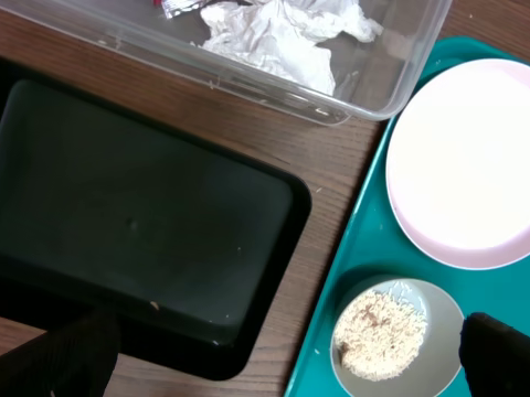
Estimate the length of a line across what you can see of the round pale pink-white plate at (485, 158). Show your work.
True size ≈ 18.8 cm
Opposite edges: (485, 60), (485, 268)
Size in the image = 268 - 60 = 208 px
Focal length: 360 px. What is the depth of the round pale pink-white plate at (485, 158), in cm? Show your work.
Distance = focal length · true size / size in the image = 360 · 18.8 / 208 = 32.5 cm
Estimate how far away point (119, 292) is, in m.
0.320
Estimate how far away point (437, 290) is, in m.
0.322
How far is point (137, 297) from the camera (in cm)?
32.2
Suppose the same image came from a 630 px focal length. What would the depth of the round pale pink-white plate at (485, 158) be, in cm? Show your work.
Distance = focal length · true size / size in the image = 630 · 18.8 / 208 = 56.9 cm
